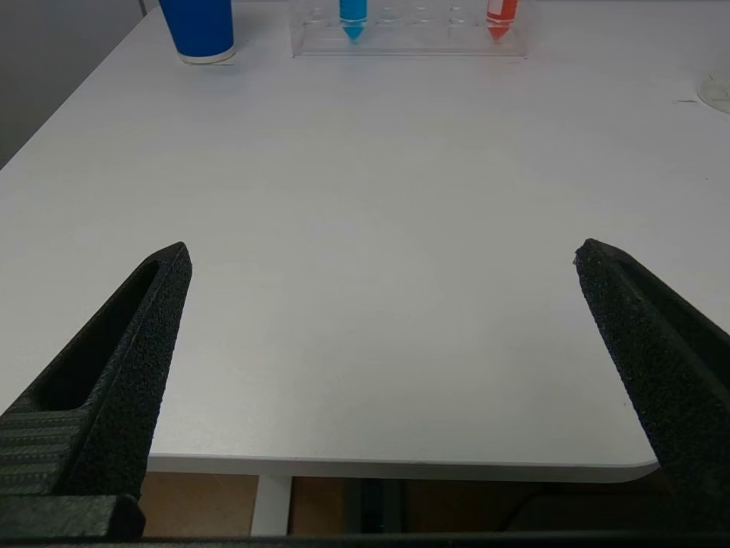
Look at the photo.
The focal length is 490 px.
(1) What distance is the spot at pixel x=583, y=27 from the camera at?
1) 54.8 cm 2) 17.3 cm 3) 30.7 cm
Solution: 1
(2) What's the distance from my viewpoint to the spot at pixel x=487, y=317?
1) 30.0 cm 2) 15.5 cm 3) 4.1 cm 4) 8.0 cm
Solution: 1
(3) For my depth test, please say which of the spot at pixel x=599, y=356 and the spot at pixel x=143, y=232 is the farther object.
1) the spot at pixel x=599, y=356 2) the spot at pixel x=143, y=232
Solution: 2
(4) Which is more close to camera, the spot at pixel x=286, y=409 or the spot at pixel x=348, y=245?
1) the spot at pixel x=286, y=409 2) the spot at pixel x=348, y=245
Solution: 1
(5) What's the distance to the spot at pixel x=341, y=200 from the camera position?
1) 37.2 cm 2) 53.9 cm
Solution: 1
(6) What's the 3D distance the spot at pixel x=599, y=356 to the spot at pixel x=341, y=200?
1) 43.4 cm 2) 20.4 cm
Solution: 2
